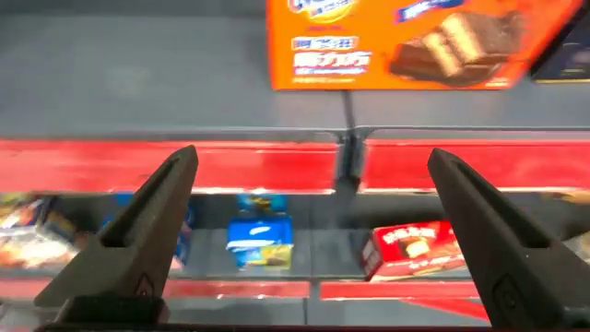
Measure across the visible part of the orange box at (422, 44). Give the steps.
Actual size ≈ 18.7 cm
Opposite edges: (268, 44), (546, 44)
Size in pixels = 546 - 268 = 278 px
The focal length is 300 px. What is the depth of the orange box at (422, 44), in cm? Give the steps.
Distance from the camera = focal length × actual size / size in pixels = 300 × 18.7 / 278 = 20.2 cm
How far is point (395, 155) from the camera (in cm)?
21.5
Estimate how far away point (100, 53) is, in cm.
25.7
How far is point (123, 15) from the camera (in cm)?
28.5
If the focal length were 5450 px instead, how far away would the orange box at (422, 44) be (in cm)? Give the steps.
Distance from the camera = focal length × actual size / size in pixels = 5450 × 18.7 / 278 = 366.6 cm
